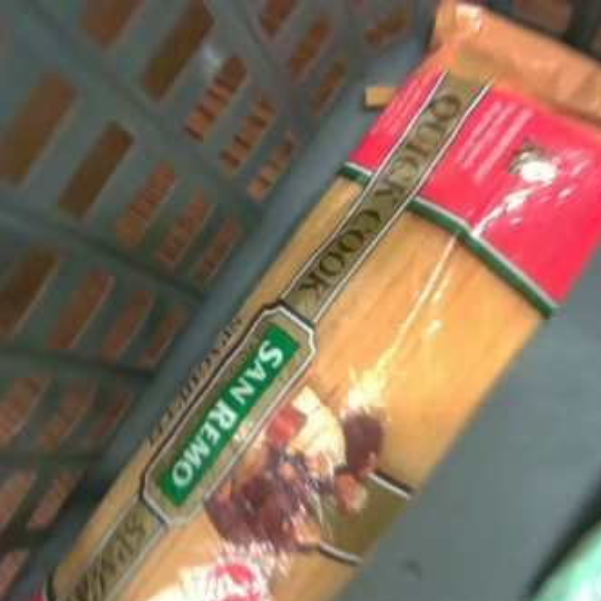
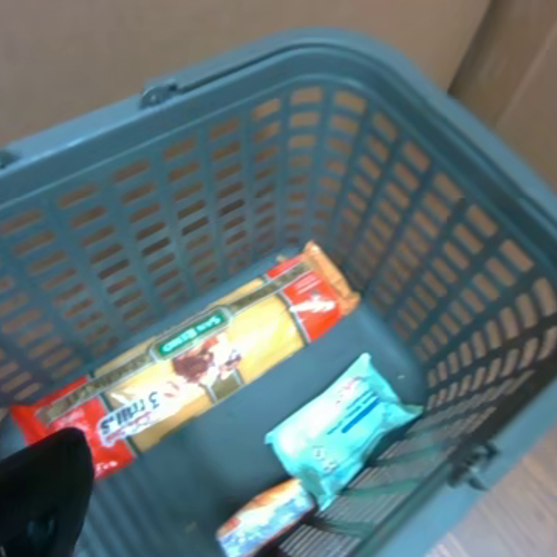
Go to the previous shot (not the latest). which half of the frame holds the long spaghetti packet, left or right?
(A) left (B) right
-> B
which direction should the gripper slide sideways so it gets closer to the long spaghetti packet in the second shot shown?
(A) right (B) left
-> B
